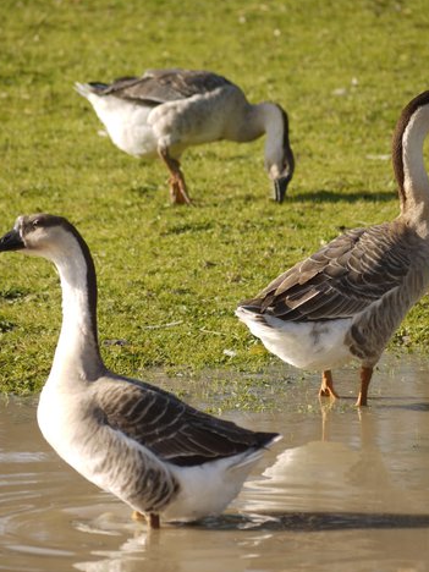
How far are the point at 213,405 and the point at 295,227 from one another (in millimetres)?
8562

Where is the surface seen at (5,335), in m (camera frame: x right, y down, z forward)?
(-1.56, 0.37, 19.60)

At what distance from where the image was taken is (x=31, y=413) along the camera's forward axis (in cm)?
1644

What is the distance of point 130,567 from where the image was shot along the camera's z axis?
37.9ft

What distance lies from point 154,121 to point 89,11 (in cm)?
1366

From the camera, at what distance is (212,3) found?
4076 centimetres

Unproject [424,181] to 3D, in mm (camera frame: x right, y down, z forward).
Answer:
(1476, -734, 18373)

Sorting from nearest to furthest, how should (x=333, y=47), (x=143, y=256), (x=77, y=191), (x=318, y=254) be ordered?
(x=318, y=254), (x=143, y=256), (x=77, y=191), (x=333, y=47)

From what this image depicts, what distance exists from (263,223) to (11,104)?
9.48m

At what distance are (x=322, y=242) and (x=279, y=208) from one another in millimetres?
2431

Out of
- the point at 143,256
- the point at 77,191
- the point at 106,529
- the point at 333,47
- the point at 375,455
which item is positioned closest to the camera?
the point at 106,529

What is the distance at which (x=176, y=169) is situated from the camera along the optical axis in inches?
1068

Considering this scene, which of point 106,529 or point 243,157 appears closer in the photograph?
point 106,529

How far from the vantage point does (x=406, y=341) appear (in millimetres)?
19854

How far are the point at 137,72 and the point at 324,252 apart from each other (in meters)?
17.9

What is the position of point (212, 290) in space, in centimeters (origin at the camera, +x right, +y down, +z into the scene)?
(-2, 4, 2172)

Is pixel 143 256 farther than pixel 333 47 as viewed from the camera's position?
No

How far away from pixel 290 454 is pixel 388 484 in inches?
50.4

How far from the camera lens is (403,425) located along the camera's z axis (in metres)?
16.2

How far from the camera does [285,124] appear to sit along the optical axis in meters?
28.2

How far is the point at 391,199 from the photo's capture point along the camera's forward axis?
2664 cm

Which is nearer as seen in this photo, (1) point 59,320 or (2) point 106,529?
(2) point 106,529

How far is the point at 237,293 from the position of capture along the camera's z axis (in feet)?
70.5
